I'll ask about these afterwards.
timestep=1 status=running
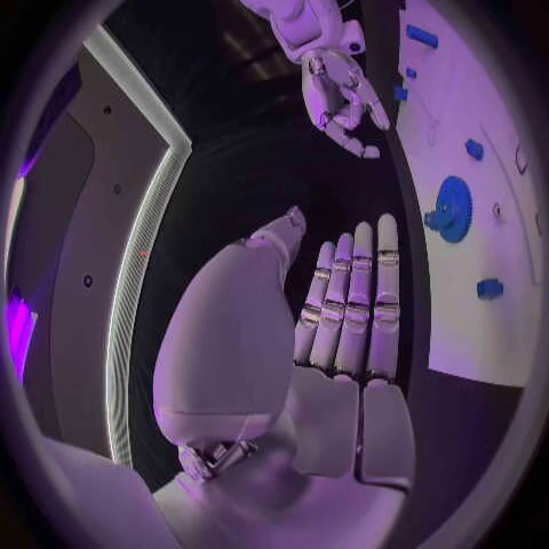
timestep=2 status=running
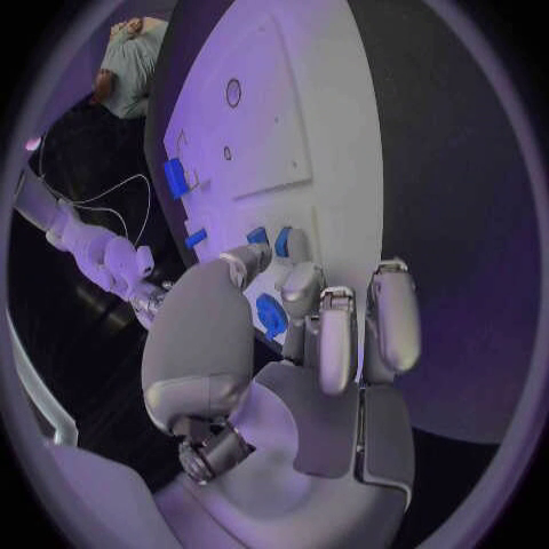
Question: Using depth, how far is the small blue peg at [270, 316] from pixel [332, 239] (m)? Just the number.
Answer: 0.141

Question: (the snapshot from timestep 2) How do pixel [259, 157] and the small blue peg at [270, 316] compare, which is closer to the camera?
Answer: pixel [259, 157]

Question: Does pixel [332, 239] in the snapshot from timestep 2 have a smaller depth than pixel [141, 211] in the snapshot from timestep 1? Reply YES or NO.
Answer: YES

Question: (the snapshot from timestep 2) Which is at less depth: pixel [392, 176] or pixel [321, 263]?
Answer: pixel [392, 176]

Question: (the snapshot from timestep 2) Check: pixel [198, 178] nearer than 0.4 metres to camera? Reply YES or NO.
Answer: YES

